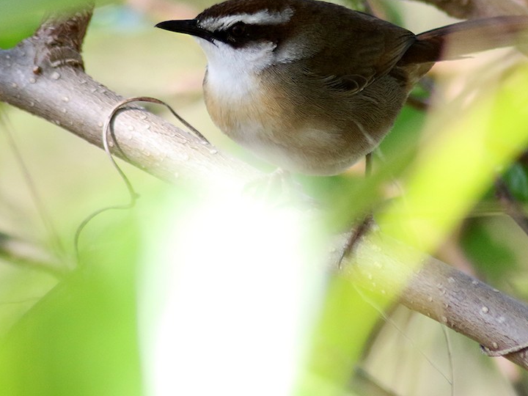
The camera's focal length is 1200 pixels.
camera-to-thick pale branch seen at <78, 110> distance (cm): 32.4
lens-to-bird seen at <320, 73> distance (cm): 42.3
the thin twig seen at <111, 157> z-depth (cm): 30.9
camera depth of the point at <259, 24> (cm): 41.9
the point at <72, 99> depth (from camera) (cm): 32.6
d(the point at <72, 99>, the thin twig seen at <111, 157>) (cm): 2.6
